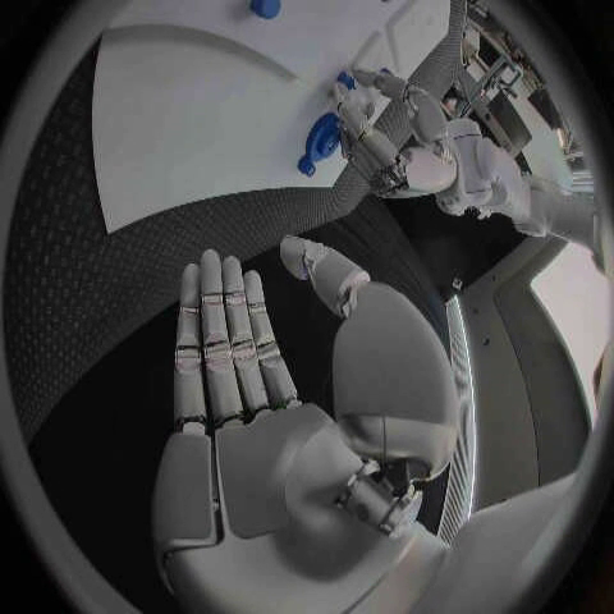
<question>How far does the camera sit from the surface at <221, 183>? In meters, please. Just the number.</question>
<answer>0.144</answer>
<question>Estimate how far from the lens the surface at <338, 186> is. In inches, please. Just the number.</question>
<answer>15.0</answer>
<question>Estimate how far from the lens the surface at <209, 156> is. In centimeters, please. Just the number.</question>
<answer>11.1</answer>
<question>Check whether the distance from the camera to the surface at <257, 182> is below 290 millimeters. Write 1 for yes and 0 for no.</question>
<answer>1</answer>
